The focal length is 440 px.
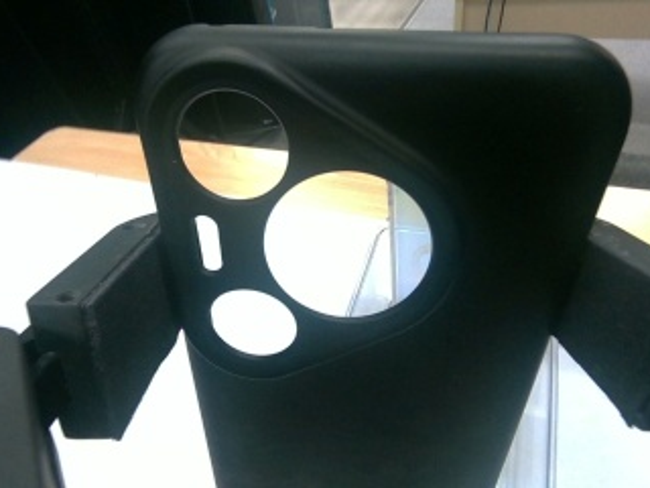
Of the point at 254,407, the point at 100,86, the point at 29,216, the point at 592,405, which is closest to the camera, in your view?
the point at 254,407

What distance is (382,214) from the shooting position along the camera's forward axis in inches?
16.23

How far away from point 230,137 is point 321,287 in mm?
1318

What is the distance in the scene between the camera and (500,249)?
0.08 meters

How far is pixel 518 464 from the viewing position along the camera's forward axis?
23.1 cm

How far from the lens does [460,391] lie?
91 millimetres

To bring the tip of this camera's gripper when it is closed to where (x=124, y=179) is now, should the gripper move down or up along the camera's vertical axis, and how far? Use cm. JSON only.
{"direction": "up", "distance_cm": 8.2}

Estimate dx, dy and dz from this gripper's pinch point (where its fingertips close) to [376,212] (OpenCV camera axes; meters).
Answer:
(0.040, -0.036, 0.304)

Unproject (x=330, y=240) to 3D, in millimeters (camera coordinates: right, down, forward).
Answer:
(4, -3, 368)

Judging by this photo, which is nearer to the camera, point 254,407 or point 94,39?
point 254,407

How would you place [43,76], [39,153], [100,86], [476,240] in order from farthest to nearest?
[100,86] → [43,76] → [39,153] → [476,240]

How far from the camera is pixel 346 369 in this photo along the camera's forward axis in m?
0.09

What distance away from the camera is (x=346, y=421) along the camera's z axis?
96mm

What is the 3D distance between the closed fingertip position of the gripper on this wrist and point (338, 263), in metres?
0.24

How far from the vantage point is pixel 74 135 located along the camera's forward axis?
0.62 metres

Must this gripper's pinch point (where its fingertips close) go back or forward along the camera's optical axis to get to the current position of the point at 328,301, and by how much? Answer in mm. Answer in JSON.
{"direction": "forward", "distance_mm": 214}

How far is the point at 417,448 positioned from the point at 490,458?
0.02 metres

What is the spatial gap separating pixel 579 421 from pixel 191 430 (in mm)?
227

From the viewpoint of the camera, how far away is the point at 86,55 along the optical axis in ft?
4.41

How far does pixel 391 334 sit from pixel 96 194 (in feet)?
1.55

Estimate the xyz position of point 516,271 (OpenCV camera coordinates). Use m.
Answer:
(0.034, 0.005, 0.078)

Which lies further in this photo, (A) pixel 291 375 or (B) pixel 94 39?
(B) pixel 94 39

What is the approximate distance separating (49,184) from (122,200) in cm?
11.5

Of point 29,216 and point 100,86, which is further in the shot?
point 100,86

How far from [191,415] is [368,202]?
24.3 cm

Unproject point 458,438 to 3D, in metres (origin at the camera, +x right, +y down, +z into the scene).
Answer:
(0.030, 0.043, 0.098)

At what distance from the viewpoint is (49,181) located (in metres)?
0.51
